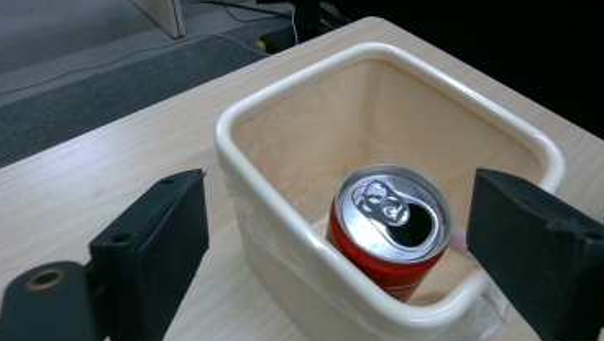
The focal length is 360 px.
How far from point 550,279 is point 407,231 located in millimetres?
91

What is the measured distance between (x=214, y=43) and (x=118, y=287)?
5.579 ft

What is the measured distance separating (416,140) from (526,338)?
184mm

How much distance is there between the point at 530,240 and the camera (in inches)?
2.86

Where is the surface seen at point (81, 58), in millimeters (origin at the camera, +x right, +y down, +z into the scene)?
(-910, -465, 1481)

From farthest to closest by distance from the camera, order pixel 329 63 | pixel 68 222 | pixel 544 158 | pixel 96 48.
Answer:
pixel 96 48
pixel 68 222
pixel 329 63
pixel 544 158

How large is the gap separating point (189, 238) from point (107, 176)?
311 millimetres

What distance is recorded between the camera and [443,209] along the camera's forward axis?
165mm

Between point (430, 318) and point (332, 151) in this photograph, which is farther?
point (332, 151)

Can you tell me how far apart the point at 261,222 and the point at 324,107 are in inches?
4.59

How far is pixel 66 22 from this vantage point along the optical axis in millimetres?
1640

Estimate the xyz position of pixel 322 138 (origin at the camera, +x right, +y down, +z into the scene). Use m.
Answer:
(0.017, -0.026, 0.293)

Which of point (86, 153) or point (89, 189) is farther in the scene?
point (86, 153)

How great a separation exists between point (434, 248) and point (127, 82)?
4.938ft

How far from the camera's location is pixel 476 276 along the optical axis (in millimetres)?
149

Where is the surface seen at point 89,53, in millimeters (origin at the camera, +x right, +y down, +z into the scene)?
(-892, -494, 1506)

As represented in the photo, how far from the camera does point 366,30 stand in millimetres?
566

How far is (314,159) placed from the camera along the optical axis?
0.308 m

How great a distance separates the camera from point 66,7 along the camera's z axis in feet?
5.644

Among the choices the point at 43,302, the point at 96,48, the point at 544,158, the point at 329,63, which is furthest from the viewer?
the point at 96,48

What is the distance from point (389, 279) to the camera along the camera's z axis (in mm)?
150

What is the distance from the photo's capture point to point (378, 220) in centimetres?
16.1
